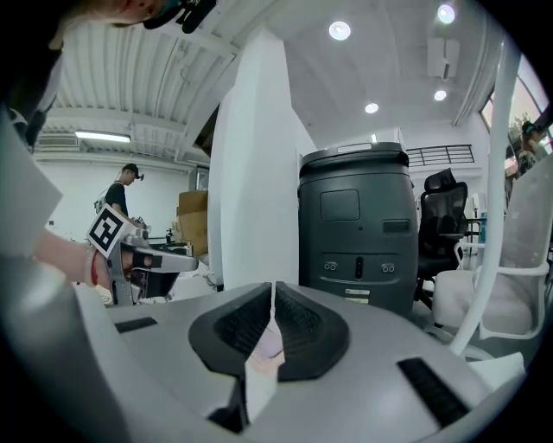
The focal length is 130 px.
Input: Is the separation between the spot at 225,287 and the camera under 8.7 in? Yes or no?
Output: no
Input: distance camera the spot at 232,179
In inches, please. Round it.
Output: It's 17 in away.
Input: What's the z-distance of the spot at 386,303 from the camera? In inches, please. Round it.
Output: Estimated at 15 in.
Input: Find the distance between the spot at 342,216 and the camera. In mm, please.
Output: 497 mm or so.
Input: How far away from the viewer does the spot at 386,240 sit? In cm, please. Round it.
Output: Roughly 41 cm from the viewpoint.
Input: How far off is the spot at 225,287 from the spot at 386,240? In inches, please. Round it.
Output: Roughly 27 in in a straight line.
